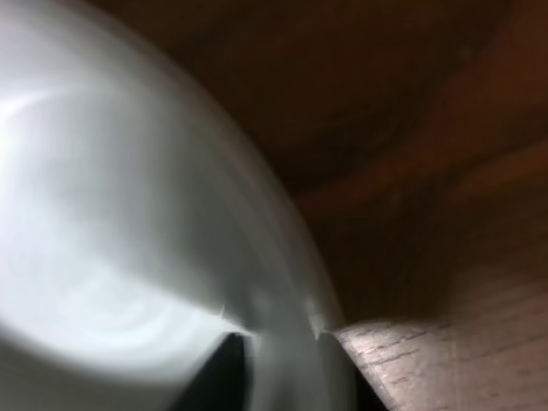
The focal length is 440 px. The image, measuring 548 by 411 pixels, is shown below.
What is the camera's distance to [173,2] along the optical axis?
89 mm

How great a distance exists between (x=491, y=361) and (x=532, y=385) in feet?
0.04

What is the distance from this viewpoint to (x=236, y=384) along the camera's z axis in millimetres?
79

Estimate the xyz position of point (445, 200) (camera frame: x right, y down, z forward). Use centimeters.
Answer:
(3.5, -0.1, 8.9)

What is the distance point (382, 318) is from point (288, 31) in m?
0.07

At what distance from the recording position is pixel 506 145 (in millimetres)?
84

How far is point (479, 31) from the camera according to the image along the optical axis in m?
0.08

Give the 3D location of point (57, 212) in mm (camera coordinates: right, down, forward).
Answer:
(-52, 2, 106)

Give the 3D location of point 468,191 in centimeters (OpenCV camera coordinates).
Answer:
(3.9, -0.3, 8.8)

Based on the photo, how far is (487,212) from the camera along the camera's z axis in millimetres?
88

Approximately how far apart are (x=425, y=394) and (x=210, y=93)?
0.08 metres

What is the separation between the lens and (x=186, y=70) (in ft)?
0.30

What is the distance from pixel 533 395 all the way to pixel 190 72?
0.10 meters

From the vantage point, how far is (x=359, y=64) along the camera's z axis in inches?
3.37

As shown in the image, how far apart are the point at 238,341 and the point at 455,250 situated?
49 mm

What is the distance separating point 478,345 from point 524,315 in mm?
12

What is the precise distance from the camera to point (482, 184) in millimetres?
87

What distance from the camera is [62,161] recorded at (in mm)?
102

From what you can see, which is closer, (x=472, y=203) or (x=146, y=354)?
(x=472, y=203)

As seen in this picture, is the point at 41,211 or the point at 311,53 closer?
the point at 311,53
